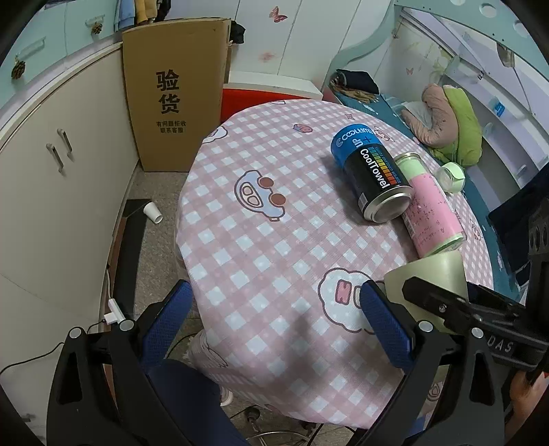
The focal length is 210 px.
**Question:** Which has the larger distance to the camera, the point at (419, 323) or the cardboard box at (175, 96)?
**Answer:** The cardboard box at (175, 96).

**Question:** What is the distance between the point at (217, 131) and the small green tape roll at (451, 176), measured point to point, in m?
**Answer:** 0.414 metres.

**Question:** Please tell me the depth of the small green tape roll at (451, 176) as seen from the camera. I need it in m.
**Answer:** 0.291 metres.

